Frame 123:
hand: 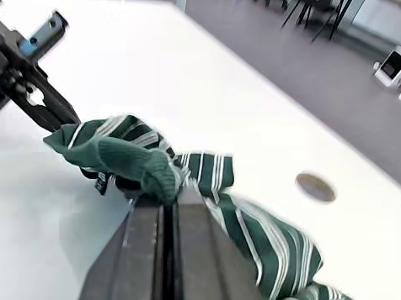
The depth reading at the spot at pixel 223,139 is fifteen inches.
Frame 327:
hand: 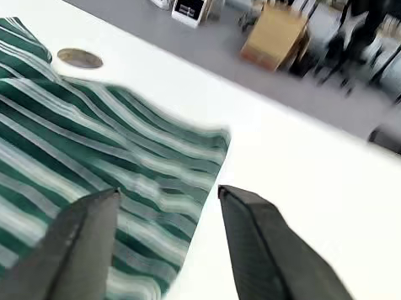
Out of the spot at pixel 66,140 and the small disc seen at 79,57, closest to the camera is the spot at pixel 66,140.
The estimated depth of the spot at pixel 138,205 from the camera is seven inches.
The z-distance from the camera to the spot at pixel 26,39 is eleven inches.
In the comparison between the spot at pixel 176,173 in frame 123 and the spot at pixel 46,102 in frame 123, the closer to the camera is the spot at pixel 176,173 in frame 123.
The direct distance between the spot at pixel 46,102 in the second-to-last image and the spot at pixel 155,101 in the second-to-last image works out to eight inches.
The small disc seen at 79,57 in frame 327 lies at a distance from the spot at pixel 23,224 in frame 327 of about nine inches.
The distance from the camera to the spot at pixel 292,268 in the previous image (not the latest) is seven inches.
